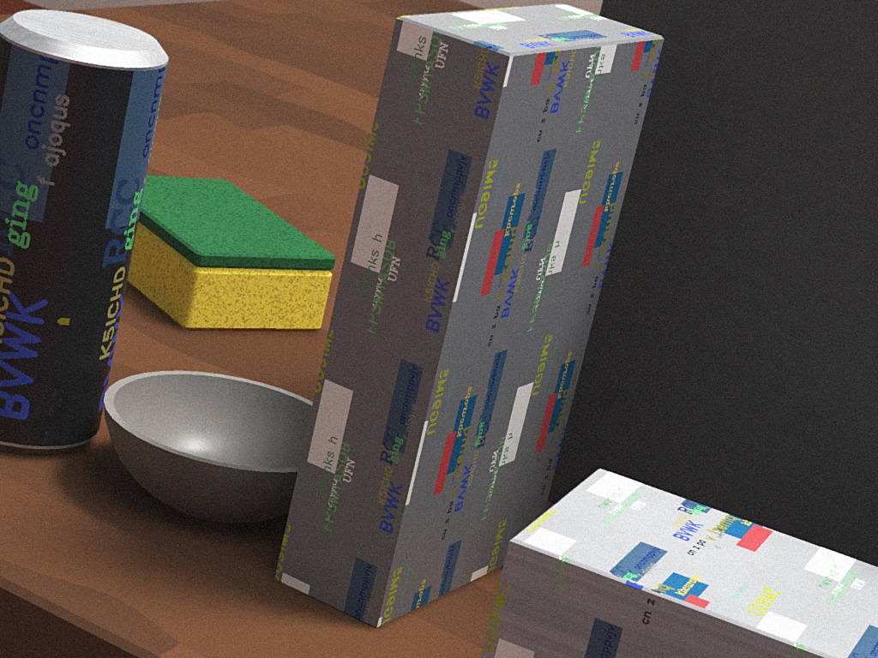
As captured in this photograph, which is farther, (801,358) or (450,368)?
(801,358)

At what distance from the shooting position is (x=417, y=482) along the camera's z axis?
66.6cm

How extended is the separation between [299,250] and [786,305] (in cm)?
25.5

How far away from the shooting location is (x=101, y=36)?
717 mm

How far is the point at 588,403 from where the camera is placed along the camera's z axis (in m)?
0.786

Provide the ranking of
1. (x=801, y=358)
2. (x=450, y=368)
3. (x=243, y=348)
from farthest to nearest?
1. (x=243, y=348)
2. (x=801, y=358)
3. (x=450, y=368)

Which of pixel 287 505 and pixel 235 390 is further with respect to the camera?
pixel 235 390

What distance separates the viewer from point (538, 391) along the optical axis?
2.348 ft

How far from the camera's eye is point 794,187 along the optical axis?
0.708 meters

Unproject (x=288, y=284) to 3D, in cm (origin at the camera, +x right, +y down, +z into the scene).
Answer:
(-5.8, -1.7, 90.3)

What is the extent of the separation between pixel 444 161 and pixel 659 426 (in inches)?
6.19

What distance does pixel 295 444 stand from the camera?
76.0 cm

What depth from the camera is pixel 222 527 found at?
0.722 meters

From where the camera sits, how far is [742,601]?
1.904ft

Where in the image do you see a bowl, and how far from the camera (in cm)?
(211,433), 76.4 cm

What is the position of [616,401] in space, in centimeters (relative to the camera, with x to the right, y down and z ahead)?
(5.9, 2.4, 77.4)

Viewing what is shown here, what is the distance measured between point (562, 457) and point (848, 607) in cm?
21.6

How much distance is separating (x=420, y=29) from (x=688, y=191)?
0.142 meters

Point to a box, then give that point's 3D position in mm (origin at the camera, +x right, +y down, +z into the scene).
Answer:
(464, 300), at (7, -8, 651)
